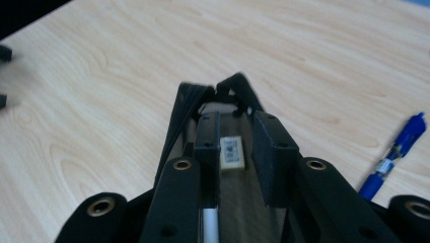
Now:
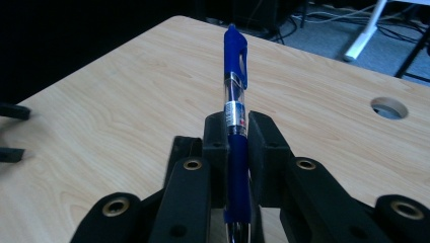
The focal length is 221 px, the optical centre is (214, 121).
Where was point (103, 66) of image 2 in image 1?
out of view
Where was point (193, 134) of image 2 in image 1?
[202, 81]
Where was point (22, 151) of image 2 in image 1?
[5, 97]
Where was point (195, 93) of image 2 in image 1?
[206, 34]
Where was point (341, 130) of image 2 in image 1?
[388, 84]
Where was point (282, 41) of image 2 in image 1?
out of view
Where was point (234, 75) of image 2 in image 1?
moved
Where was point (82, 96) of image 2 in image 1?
[72, 35]
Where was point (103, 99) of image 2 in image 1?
[97, 40]
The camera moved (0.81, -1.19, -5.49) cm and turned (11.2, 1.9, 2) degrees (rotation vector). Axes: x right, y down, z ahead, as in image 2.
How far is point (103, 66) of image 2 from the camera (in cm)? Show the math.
Match in image 1: out of view, so can't triangulate
Depth ≈ 48.2 cm
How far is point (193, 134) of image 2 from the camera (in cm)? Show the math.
Match in image 1: (202, 81)
Lens distortion: small
With the camera's turn undone = (202, 81) rotated by (-11.2, -1.9, -2) degrees = (194, 125)
Shift in y = 125 − 134 = -9 px, too small to triangulate
Depth ≈ 33.7 cm
